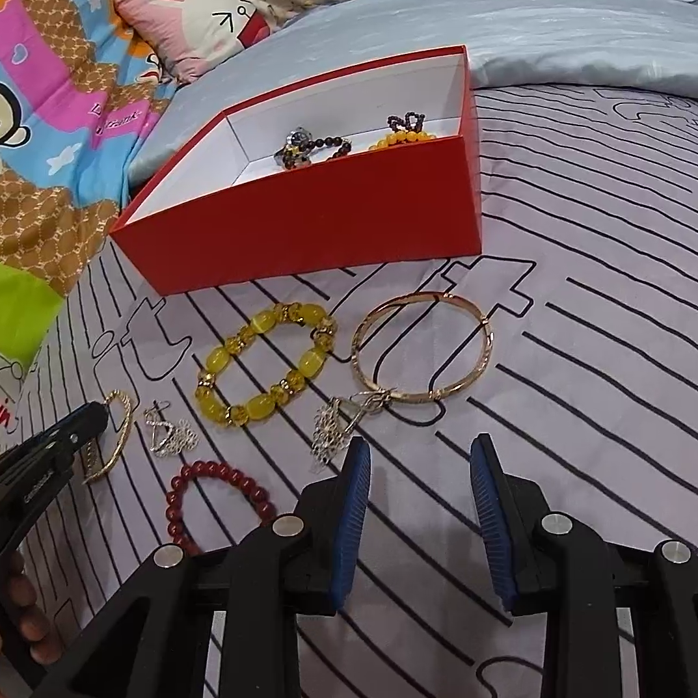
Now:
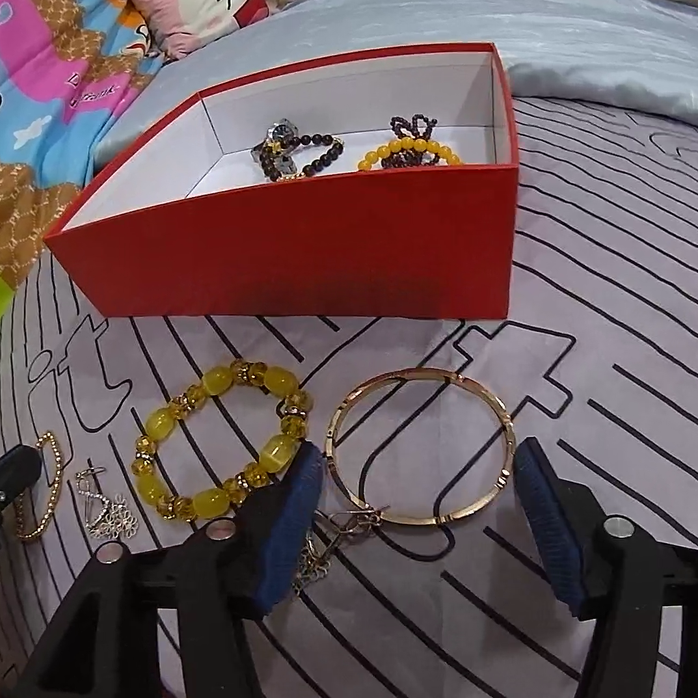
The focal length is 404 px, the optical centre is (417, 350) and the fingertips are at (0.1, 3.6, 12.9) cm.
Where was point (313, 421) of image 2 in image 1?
[339, 339]
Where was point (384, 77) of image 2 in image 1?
[380, 83]
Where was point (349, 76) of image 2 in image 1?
[351, 85]
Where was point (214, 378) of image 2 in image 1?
[260, 320]
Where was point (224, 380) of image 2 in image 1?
[269, 321]
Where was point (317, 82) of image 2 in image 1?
[325, 93]
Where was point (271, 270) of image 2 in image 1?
[300, 234]
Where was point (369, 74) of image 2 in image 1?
[367, 82]
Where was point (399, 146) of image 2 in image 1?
[394, 138]
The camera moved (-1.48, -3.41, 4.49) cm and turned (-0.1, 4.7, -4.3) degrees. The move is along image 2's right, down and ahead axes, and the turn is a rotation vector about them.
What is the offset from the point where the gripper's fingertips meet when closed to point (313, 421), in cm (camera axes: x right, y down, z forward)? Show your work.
In image 1: (339, 339)
Lens distortion: small
Without the rotation = (339, 339) rotated by (0.1, -4.7, 4.3) degrees = (305, 331)
Parallax in y = 331 - 421 = -90 px
Pixels from centre = 331 - 350 = -19 px
Depth = (focal length × move down - pixels from centre × move ahead) / parallax = (404 × (-3.41) - (-19) × 4.49) / (-90) = (-1377.64 - (-85.31)) / (-90) = -1292.33 / (-90) = 14.4 cm
Right of the camera = (x - centre x) × depth / focal length = (313 - 417) × 14.4 / 404 = -3.7 cm
Down from the camera = (y - centre y) × depth / focal length = (421 - 350) × 14.4 / 404 = 2.5 cm
Offset = (right, down, depth) - fingertips = (-3.7, 2.5, 14.4) - (0.1, 3.6, 12.9) = (-3.8, -1.1, 1.5) cm
If I closed now, would that point be between the fingertips? no
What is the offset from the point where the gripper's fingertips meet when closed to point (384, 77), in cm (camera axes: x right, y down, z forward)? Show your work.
In image 1: (380, 83)
Lens distortion: too large to triangulate
Depth ≈ 22.7 cm
Right of the camera ≈ -2.3 cm
Down from the camera ≈ -18.4 cm
Offset = (right, down, depth) - fingertips = (-2.3, -18.4, 22.7) - (0.1, 3.6, 12.9) = (-2.4, -22.0, 9.8) cm
If I closed now, would that point be between the fingertips? no
